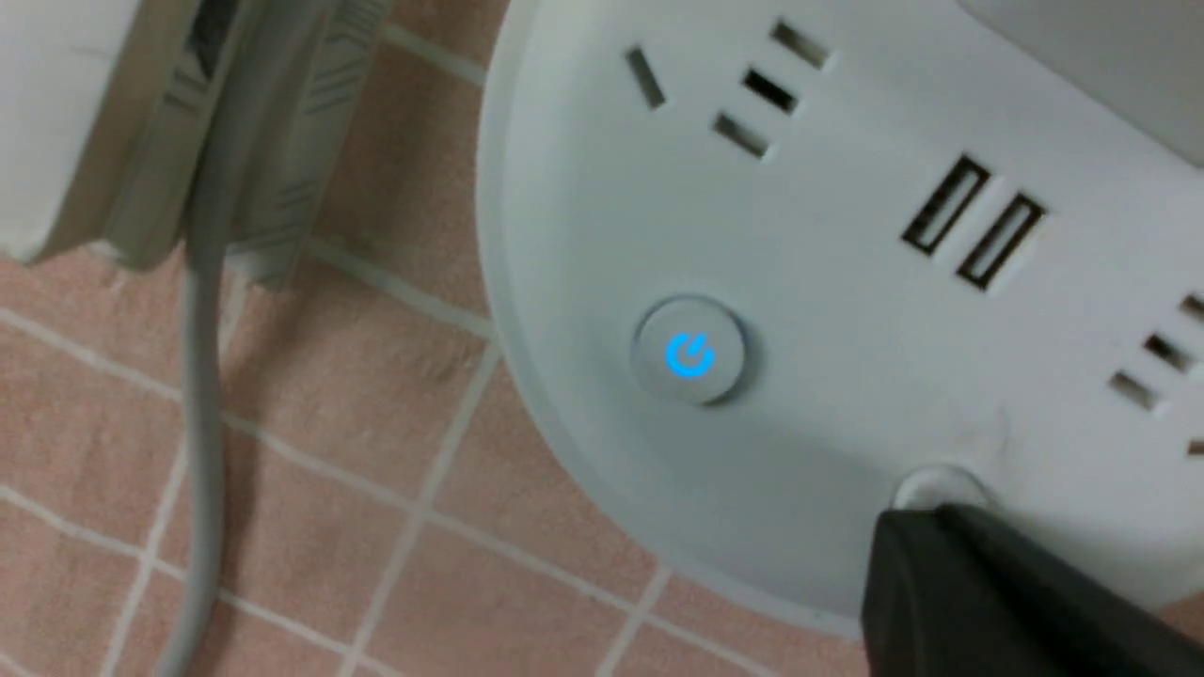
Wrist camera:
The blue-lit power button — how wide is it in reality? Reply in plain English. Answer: The blue-lit power button: about 0.6 inches.
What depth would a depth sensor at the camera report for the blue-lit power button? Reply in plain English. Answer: Roughly 4.6 inches from the viewpoint.
